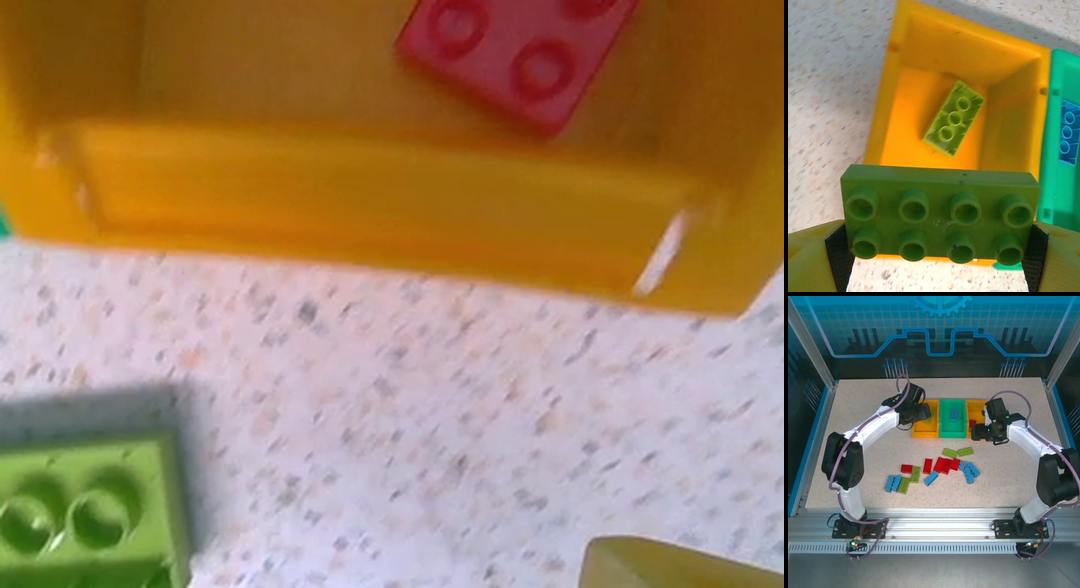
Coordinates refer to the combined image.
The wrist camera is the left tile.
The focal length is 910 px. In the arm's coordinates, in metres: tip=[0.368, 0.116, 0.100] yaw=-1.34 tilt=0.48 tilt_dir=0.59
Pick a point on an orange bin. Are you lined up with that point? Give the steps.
Orange bin: at (396, 199)
Going straight down, the gripper lands at: (353, 415)
Offset right in the image ≈ 0.011 m
Offset up in the image ≈ 0.041 m
Image right, in the arm's axes = (cos(yaw), sin(yaw)) = (cos(-1.34), sin(-1.34)) = (0.229, -0.973)
Image up, in the arm's axes = (-sin(yaw), cos(yaw)) = (0.973, 0.229)
Move = offset right × image right + offset up × image up = 0.011 × (0.229, -0.973) + 0.041 × (0.973, 0.229) = (0.042, -0.001) m
New position = tip + move = (0.368, 0.116) + (0.042, -0.001) = (0.410, 0.115) m
Length of the move = √(0.042² + (-0.001)²) = 0.042 m
Lined up (within 0.02 m)? 0.042 ≥ 0.02, so no
